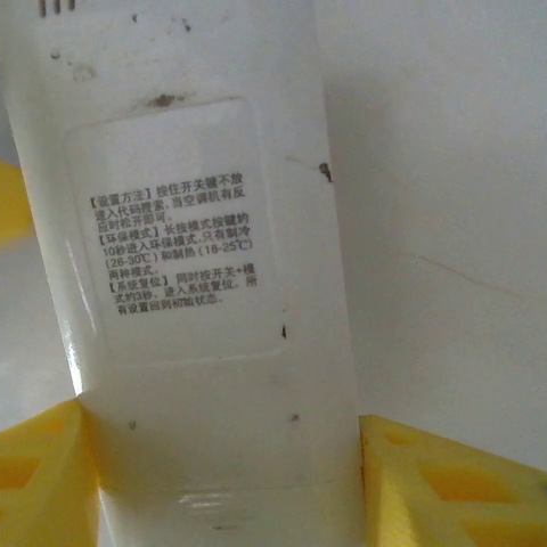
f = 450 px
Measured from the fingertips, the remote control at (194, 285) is 37 mm away.
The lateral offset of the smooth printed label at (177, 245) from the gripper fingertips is 9 mm left.
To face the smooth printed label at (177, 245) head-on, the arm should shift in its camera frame up.
